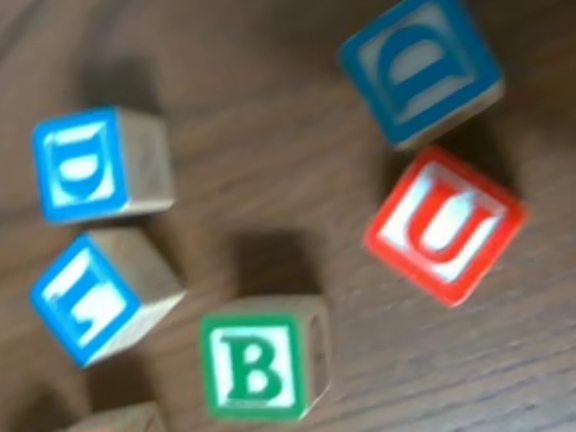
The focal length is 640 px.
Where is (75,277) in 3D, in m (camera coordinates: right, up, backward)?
(-0.065, -0.019, -0.194)

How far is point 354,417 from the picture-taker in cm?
19.9

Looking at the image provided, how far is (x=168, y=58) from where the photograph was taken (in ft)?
0.70

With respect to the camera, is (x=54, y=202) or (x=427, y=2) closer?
(x=427, y=2)

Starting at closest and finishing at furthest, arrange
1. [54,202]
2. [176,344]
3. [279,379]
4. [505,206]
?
[505,206], [279,379], [54,202], [176,344]

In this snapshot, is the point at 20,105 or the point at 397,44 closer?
the point at 397,44

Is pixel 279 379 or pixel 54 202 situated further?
pixel 54 202

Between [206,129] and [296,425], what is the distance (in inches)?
3.98

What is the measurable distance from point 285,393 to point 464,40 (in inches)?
4.02

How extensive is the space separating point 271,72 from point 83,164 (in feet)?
0.21

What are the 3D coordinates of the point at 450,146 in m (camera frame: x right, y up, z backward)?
(0.047, 0.020, -0.188)

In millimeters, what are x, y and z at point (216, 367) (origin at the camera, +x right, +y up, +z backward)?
(-21, -44, -181)

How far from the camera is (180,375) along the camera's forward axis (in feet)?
0.71

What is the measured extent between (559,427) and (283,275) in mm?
93

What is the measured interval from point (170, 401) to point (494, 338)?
0.362ft

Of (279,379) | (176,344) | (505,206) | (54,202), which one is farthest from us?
(176,344)

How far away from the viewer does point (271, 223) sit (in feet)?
0.68

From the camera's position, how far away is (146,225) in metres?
0.22

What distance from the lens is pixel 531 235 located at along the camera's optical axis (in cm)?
18.1

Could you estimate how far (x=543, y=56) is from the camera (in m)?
0.18

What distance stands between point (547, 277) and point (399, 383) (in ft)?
0.18

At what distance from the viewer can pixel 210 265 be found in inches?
8.39

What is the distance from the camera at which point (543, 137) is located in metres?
0.18
